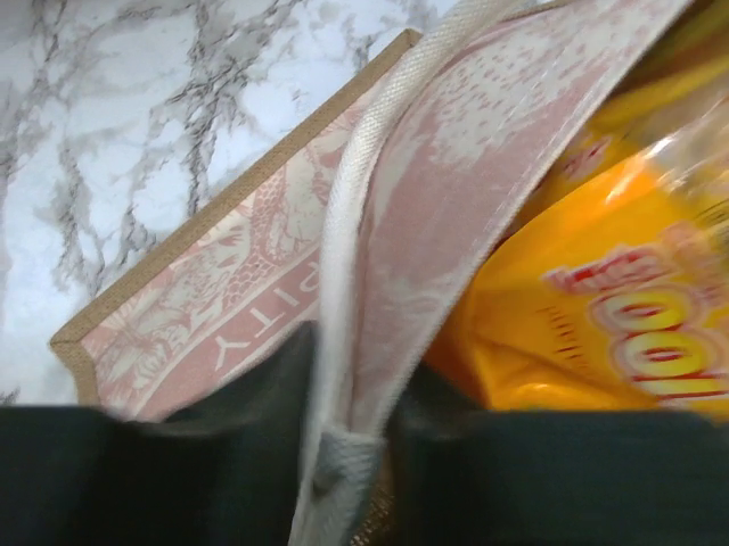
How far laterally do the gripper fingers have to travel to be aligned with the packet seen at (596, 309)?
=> 5.5 cm right
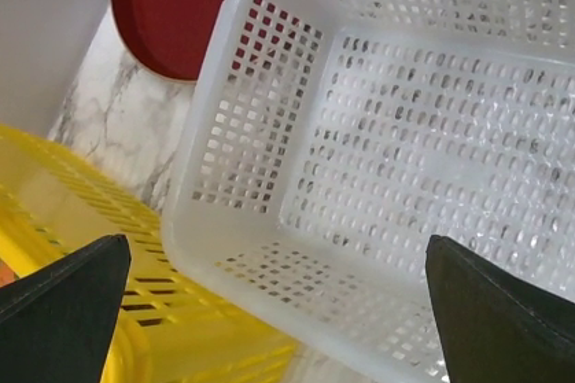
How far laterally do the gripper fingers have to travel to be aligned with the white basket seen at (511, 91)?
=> 16.3 cm right
